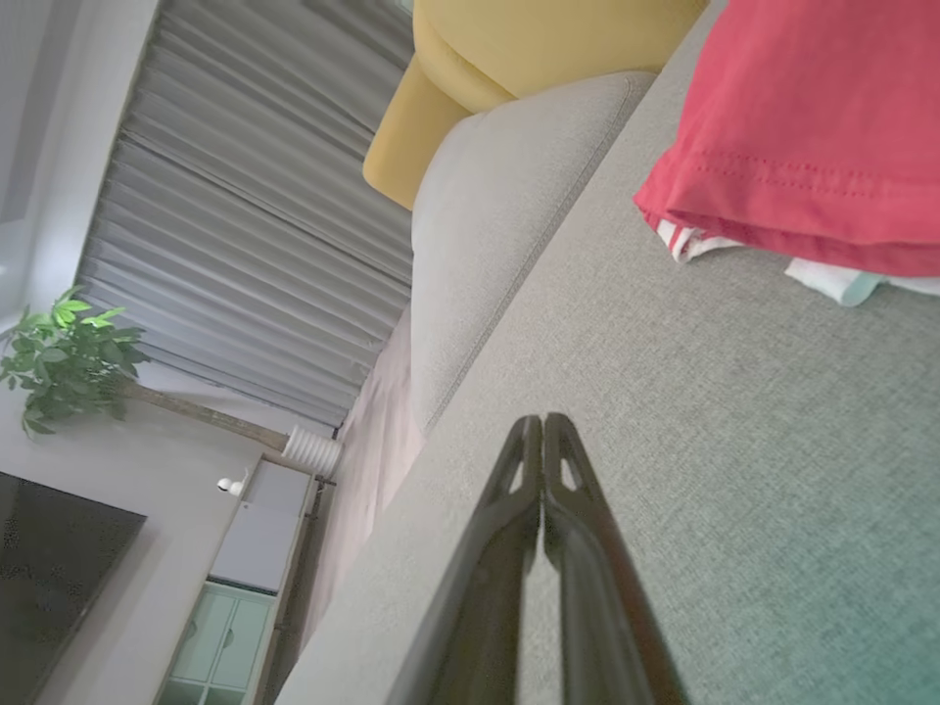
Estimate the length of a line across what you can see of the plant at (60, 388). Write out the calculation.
True span ≈ 70.7 cm
Edge pixels: (41, 433), (93, 316)
Apparent span = √((93 - 41)² + (433 - 316)²) = 128 px
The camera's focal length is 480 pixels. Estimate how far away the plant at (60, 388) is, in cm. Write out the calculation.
Depth = focal length · true span / apparent span = 480 · 70.7 / 128 = 265.1 cm
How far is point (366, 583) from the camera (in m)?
0.399
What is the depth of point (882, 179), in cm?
11.1
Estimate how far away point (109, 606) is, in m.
2.068
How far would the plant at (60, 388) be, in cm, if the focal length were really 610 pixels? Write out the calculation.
Depth = focal length · true span / apparent span = 610 · 70.7 / 128 = 336.9 cm
